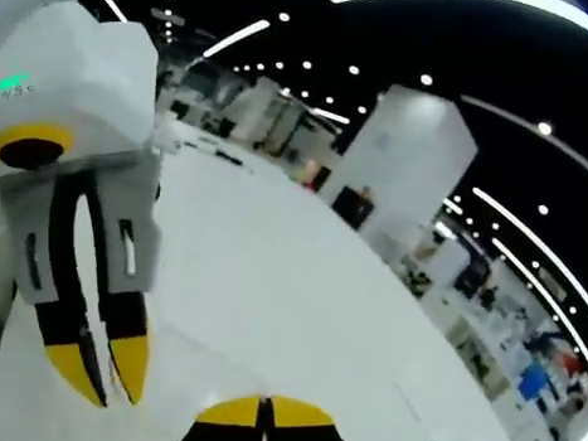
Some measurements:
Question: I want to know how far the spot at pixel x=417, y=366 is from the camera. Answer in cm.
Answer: 51.4 cm

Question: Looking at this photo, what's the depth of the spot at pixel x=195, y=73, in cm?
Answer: 426.2 cm

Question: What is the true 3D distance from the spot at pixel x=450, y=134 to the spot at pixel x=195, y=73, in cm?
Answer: 431.0 cm

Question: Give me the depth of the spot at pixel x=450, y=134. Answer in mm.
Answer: 2412 mm

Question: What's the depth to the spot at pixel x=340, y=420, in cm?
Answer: 26.0 cm

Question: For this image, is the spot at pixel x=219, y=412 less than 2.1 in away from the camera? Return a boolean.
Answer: false

